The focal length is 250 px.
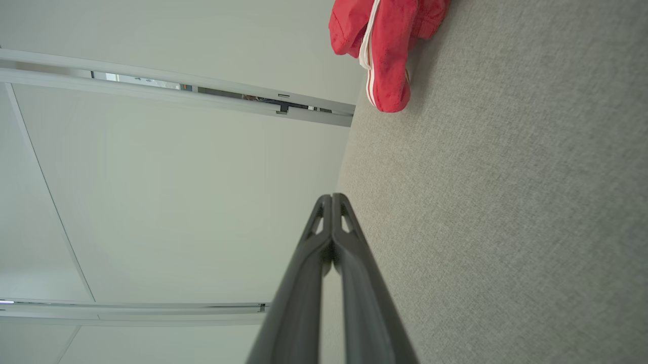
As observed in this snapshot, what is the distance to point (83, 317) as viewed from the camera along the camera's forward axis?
42.35 inches

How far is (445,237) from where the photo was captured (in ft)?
0.644

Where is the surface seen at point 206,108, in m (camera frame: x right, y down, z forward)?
(-0.351, -0.216, 0.751)

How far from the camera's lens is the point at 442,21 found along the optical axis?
221mm

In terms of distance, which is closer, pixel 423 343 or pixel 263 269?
pixel 423 343

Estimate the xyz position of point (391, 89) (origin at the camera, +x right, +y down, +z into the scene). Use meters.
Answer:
(0.061, -0.082, 0.225)

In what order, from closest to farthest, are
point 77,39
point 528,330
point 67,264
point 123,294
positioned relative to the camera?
point 528,330 < point 77,39 < point 67,264 < point 123,294

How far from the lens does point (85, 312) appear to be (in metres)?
1.065

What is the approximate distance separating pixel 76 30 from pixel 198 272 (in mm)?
911

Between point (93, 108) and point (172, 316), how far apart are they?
966 millimetres

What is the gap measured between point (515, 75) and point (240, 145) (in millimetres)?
782

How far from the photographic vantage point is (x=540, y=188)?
0.449 feet

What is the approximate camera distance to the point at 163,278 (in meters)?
1.050

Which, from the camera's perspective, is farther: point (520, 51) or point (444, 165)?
point (444, 165)

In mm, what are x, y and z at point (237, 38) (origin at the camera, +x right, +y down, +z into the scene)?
(-234, -390, 676)

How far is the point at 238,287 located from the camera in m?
1.154

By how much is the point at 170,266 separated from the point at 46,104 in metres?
0.690

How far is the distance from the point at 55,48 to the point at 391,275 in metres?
0.936

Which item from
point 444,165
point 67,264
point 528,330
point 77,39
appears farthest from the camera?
point 67,264

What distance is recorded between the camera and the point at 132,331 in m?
1.078

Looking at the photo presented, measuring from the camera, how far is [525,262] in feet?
0.466

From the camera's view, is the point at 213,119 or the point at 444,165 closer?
the point at 444,165

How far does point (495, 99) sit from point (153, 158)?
0.914 meters
